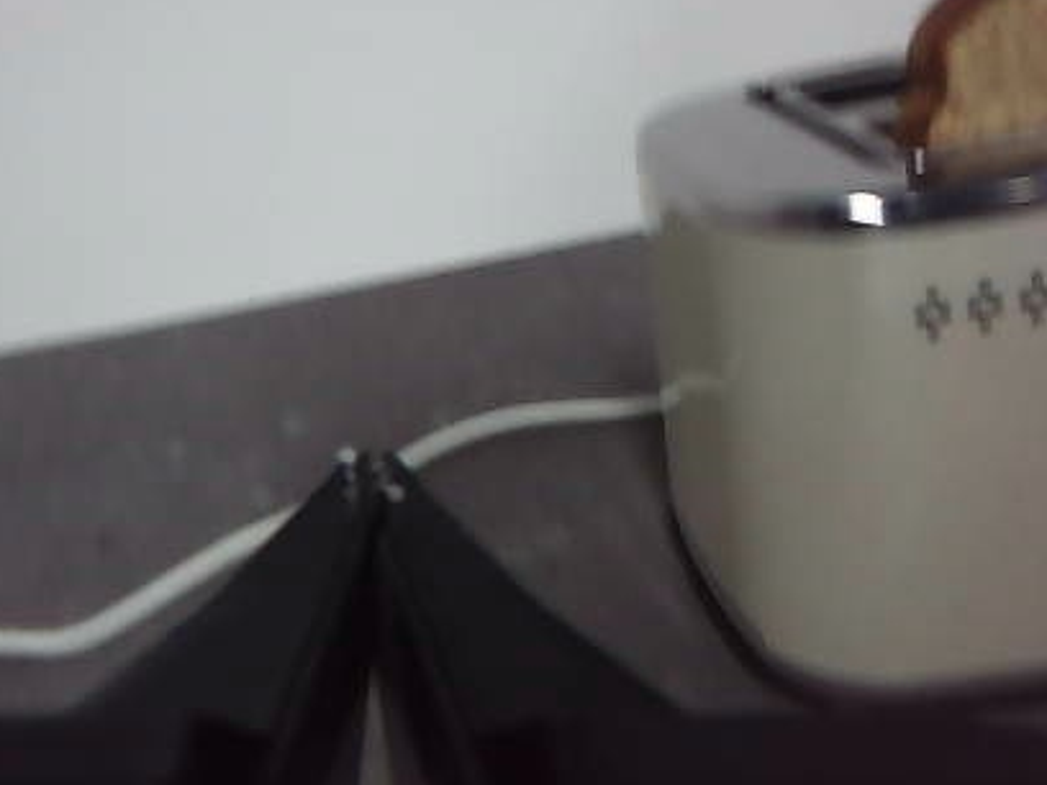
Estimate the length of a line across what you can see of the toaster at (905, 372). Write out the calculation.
Physical span ≈ 16.0 cm
Opposite edges: (905, 150), (905, 688)
Apparent span = 688 - 150 = 538 px
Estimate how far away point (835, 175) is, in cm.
33.4
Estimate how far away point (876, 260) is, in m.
0.303
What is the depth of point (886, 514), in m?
0.331
